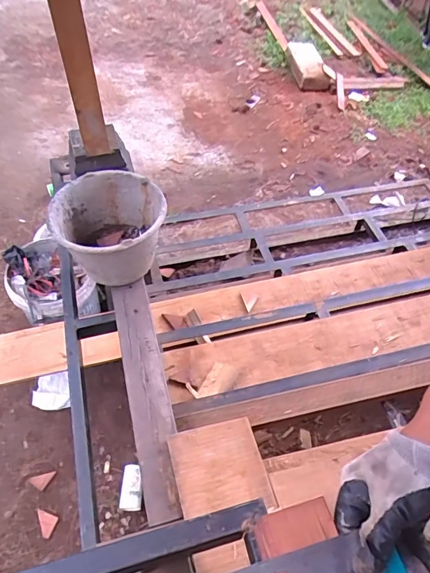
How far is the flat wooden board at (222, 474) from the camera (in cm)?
89.5
